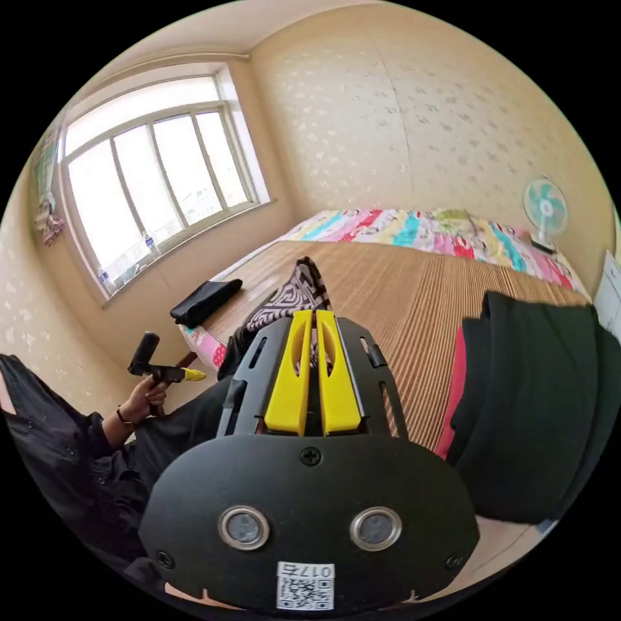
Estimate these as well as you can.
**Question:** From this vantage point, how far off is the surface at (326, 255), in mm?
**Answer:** That's 987 millimetres.

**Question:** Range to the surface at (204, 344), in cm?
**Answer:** Close to 70 centimetres.

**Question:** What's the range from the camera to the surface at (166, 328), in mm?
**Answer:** I'd estimate 1374 millimetres.

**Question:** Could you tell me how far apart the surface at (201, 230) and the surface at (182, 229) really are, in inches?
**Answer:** 8 inches or so.

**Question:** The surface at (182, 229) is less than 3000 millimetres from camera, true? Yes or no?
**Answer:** Yes

